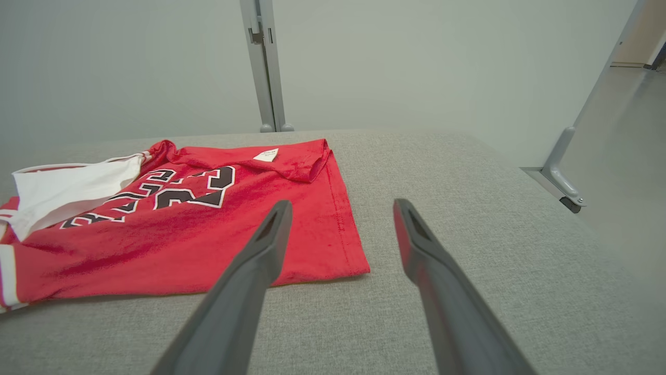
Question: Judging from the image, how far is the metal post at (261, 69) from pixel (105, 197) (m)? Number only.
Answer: 0.554

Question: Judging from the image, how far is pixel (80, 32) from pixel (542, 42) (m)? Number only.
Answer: 1.234

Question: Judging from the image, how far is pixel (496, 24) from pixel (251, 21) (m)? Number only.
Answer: 0.638

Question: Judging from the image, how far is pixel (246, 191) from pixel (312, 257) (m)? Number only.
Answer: 0.118

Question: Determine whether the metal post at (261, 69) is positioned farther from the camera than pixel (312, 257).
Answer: Yes

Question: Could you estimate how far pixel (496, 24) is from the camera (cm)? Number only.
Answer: 65.8

